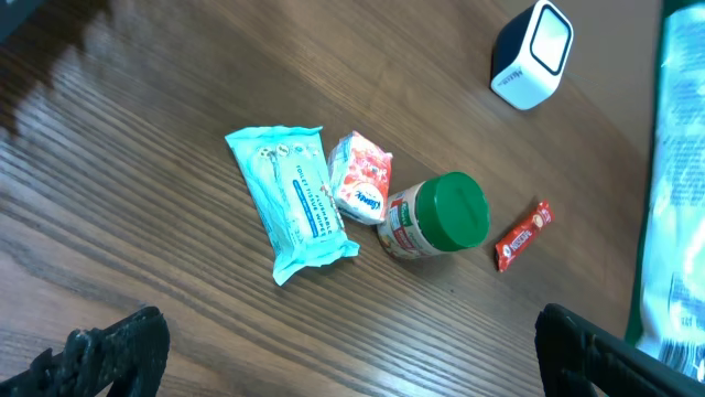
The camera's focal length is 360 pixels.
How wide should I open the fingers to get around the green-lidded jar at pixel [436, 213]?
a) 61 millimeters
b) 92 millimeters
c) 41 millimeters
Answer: a) 61 millimeters
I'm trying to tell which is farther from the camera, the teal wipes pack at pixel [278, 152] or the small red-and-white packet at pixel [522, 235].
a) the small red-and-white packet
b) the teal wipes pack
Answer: a) the small red-and-white packet
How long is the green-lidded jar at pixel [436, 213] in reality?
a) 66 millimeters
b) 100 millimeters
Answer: b) 100 millimeters
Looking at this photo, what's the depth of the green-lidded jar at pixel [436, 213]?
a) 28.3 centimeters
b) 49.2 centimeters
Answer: a) 28.3 centimeters
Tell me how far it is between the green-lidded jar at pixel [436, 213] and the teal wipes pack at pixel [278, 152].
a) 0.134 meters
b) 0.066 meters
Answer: a) 0.134 meters
